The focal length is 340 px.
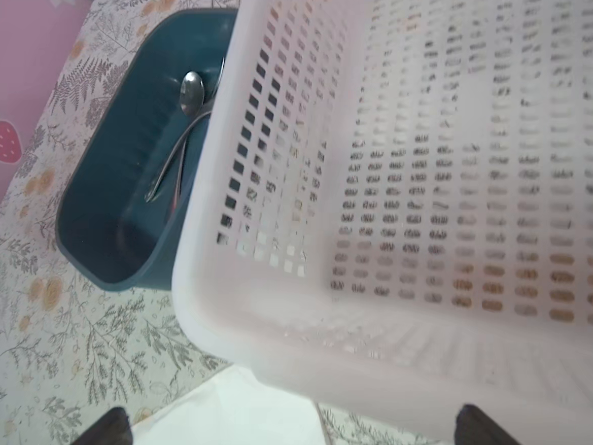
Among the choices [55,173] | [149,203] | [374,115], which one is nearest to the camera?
[374,115]

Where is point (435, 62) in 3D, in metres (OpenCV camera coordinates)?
(0.107, -0.115, 0.267)

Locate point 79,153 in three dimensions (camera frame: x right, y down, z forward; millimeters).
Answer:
(-304, -90, 479)

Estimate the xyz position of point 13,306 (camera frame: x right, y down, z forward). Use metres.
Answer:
(-0.367, 0.102, 0.437)

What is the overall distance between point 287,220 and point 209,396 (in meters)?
0.144

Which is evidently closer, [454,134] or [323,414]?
[323,414]

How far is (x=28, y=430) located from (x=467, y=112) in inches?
19.73

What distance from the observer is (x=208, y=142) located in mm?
193

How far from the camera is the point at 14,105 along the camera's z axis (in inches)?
23.73

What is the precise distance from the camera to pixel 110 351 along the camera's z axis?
331 millimetres

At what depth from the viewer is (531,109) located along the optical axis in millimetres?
222

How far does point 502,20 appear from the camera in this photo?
25.1 cm

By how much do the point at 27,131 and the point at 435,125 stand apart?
706 mm

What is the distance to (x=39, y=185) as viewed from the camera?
0.505m

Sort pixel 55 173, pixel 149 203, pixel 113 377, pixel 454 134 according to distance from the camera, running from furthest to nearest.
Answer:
pixel 55 173, pixel 149 203, pixel 113 377, pixel 454 134

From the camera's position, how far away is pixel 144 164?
0.377 m

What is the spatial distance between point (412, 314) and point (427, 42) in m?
0.200

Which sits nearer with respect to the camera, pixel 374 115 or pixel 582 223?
pixel 582 223

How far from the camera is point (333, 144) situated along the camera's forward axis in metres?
0.286

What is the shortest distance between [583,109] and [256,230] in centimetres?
20.7

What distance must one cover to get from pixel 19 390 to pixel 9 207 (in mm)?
283

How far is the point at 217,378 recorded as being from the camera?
0.263 metres

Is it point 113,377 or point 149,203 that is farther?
point 149,203
